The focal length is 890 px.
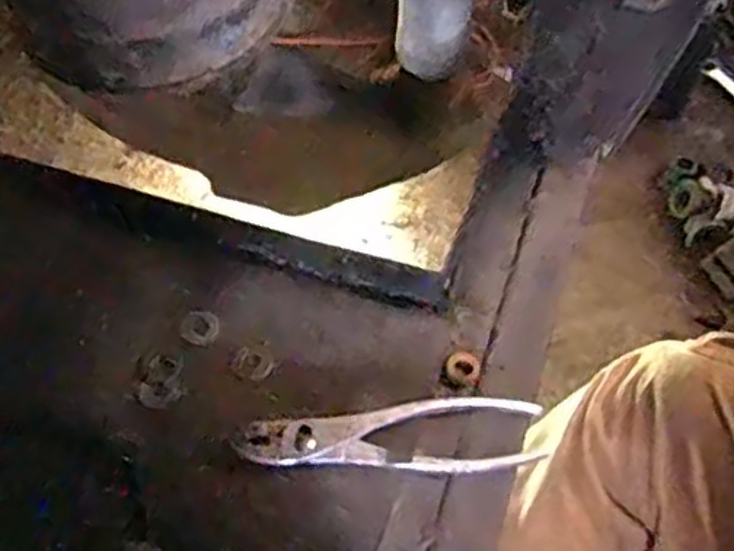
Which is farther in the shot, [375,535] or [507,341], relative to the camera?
[507,341]

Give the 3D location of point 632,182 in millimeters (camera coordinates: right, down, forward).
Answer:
(308, -107, 1066)

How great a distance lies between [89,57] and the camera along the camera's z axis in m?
0.626

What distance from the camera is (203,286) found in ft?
1.945

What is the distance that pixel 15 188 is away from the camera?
0.593m

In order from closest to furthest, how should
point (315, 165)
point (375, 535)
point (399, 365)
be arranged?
point (375, 535)
point (399, 365)
point (315, 165)

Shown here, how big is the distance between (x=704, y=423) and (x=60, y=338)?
0.438 meters

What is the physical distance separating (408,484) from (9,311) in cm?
27.6

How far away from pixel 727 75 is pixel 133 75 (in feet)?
2.657

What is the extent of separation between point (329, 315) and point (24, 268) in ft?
0.672

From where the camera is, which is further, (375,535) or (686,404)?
(686,404)

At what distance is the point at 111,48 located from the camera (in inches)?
24.47

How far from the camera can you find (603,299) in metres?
1.009

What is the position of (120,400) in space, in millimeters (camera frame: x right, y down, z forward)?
(-155, 78, 549)

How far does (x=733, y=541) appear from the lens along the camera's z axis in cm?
59.7

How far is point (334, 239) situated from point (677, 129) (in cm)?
45.6

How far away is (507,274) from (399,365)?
0.340 ft

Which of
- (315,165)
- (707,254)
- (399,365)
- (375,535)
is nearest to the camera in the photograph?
(375,535)

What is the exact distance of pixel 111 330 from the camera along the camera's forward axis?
0.569 metres

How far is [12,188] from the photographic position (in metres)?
0.592

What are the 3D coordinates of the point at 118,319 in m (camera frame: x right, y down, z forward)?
(-0.162, 0.029, 0.572)

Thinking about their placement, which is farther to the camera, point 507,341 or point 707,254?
point 707,254

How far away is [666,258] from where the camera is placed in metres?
1.038
